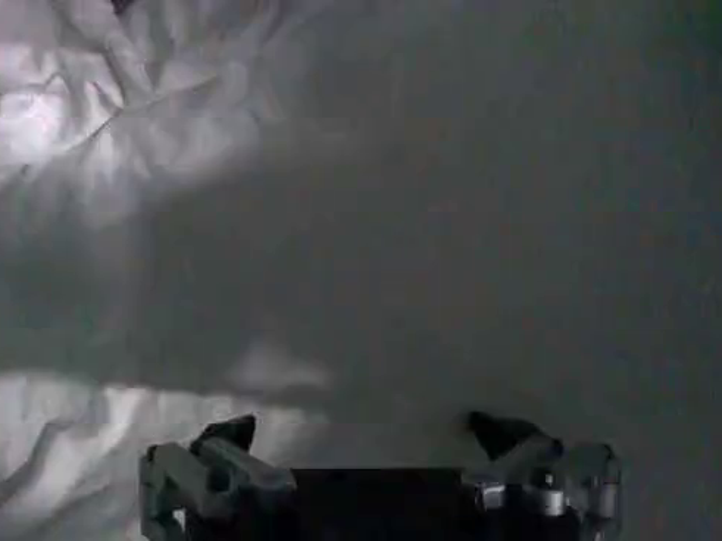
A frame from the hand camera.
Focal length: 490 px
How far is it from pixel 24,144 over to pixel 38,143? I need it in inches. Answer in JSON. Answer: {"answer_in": 0.3}
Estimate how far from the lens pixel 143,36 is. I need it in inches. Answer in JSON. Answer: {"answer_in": 8.7}
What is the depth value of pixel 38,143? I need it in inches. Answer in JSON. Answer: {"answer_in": 8.8}
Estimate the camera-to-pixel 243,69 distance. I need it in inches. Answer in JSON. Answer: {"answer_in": 8.7}
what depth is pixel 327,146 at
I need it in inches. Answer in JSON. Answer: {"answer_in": 8.2}
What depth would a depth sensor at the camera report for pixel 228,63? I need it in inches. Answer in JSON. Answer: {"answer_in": 8.8}
